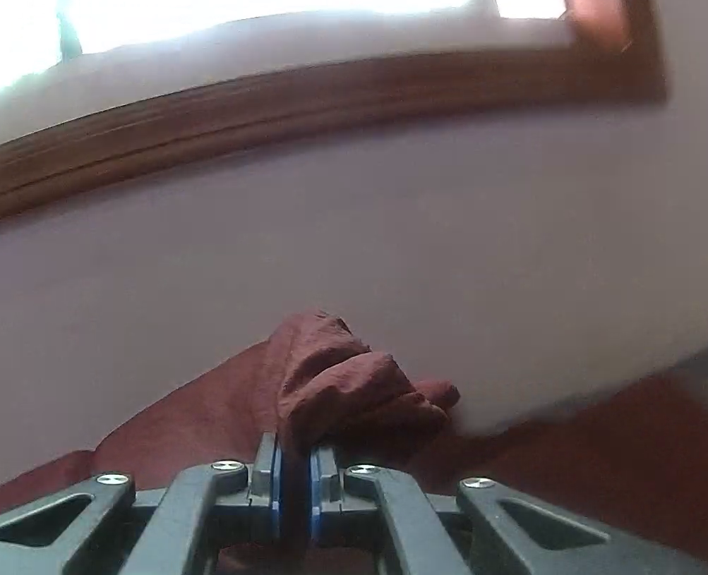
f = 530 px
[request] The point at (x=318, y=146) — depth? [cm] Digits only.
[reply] 48.1
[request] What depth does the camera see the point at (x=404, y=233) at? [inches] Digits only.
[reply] 20.3
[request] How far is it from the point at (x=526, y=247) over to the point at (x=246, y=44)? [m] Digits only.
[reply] 0.356
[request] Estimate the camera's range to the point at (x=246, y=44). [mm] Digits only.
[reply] 460
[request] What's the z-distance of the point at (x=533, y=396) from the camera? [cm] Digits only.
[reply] 58.5
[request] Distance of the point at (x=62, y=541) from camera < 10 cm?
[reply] yes
